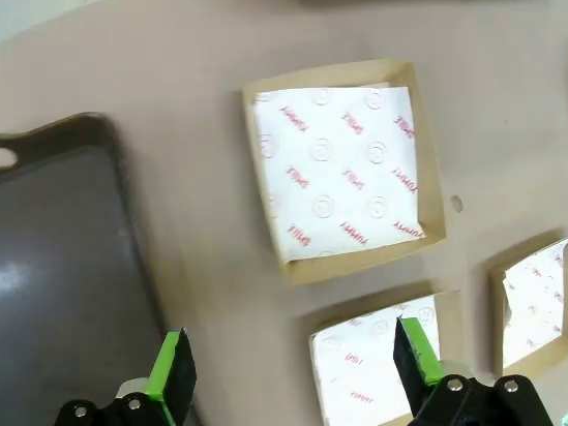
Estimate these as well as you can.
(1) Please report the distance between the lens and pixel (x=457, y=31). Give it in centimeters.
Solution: 29.0
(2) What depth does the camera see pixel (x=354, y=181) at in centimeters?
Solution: 28.8
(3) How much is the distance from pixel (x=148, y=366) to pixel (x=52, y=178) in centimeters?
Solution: 17.1
